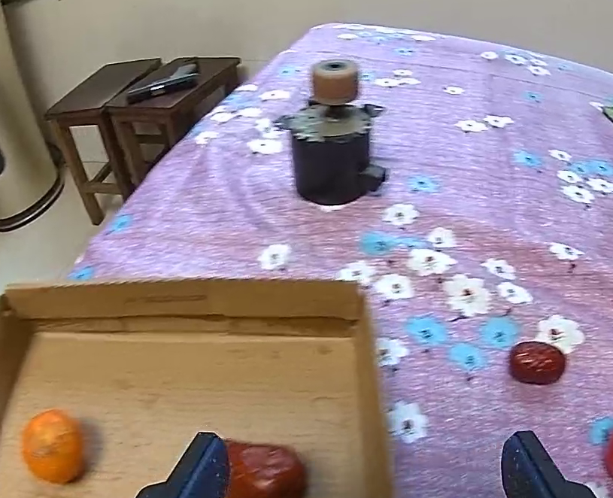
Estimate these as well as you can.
Input: How far does the camera sit from the spot at pixel x=570, y=221?
Options: 18.4 cm | 29.7 cm
Output: 29.7 cm
Input: What is the depth separation between the spot at pixel x=249, y=125 and the spot at pixel x=71, y=193, the farther of the two?
Options: 134.4 cm | 233.3 cm | 77.4 cm
Output: 134.4 cm
Input: Of the spot at pixel x=581, y=54 and the spot at pixel x=66, y=58, which sits deeper in the scene?
Options: the spot at pixel x=66, y=58 | the spot at pixel x=581, y=54
Output: the spot at pixel x=66, y=58
